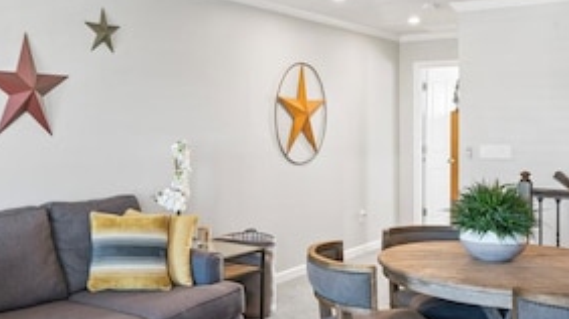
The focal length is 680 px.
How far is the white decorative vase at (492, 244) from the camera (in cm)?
316.2
